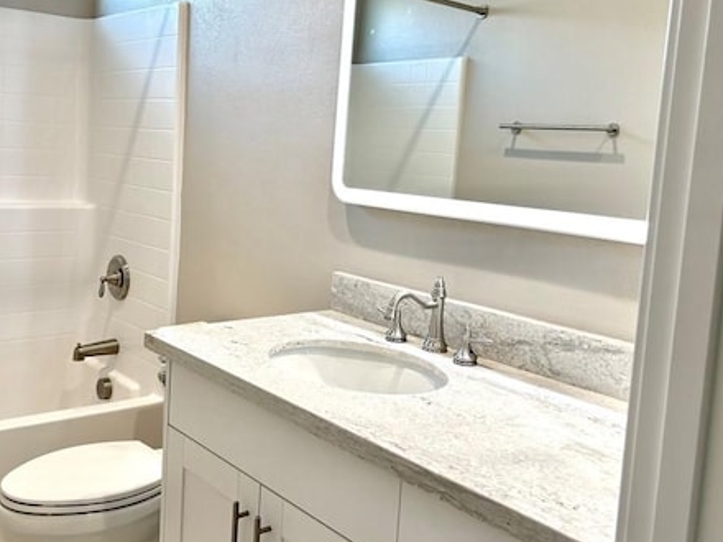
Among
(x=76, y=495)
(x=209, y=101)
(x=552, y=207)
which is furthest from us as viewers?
(x=209, y=101)

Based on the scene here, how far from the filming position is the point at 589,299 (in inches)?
58.1

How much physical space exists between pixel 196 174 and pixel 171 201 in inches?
5.7

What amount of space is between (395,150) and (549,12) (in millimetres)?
480

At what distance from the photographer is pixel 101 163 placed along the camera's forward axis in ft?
9.66

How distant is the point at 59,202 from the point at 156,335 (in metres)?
1.65

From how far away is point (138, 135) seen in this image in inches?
105

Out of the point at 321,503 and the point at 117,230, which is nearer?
the point at 321,503

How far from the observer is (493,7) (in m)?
1.59

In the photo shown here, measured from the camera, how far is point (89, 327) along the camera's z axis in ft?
10.1

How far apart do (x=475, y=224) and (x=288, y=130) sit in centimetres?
69

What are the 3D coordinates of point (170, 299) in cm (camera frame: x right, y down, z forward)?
(-65, 10, 257)

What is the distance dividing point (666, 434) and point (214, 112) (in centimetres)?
200

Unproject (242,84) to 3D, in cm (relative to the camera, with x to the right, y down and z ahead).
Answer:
(-36, -56, 225)

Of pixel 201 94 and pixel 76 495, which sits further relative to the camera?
pixel 201 94

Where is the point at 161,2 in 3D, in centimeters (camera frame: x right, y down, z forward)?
(-69, -93, 256)

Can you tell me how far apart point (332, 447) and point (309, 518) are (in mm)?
143

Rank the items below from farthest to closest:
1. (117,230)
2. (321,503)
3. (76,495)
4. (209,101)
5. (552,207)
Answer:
(117,230), (209,101), (76,495), (552,207), (321,503)

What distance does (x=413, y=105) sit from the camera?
178cm

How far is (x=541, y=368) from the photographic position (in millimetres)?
1526

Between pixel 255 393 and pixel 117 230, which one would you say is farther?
pixel 117 230

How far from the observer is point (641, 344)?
611mm

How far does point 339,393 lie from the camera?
4.34 feet
